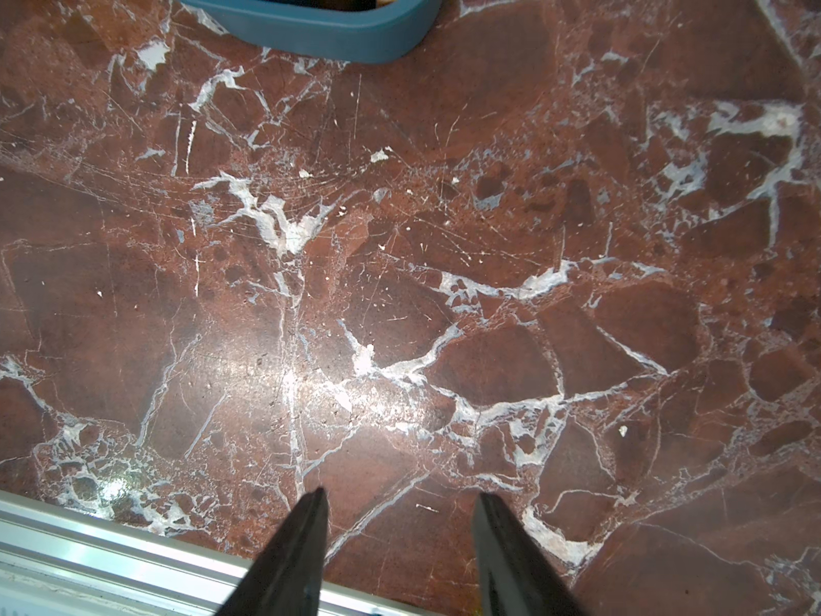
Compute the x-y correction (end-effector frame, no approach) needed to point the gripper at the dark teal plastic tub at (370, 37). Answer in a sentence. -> Centering the claw on the dark teal plastic tub at (370, 37) means moving it 15 mm left and 123 mm up.
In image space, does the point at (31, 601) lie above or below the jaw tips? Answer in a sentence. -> The point at (31, 601) appears below the jaw tips in the shot.
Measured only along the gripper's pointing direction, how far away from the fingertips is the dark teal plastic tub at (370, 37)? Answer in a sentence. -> Measured along the approach axis, the fingertips are short of the dark teal plastic tub at (370, 37) by 139 mm.
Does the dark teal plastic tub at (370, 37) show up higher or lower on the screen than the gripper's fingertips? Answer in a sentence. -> The dark teal plastic tub at (370, 37) is higher in the 2D image.
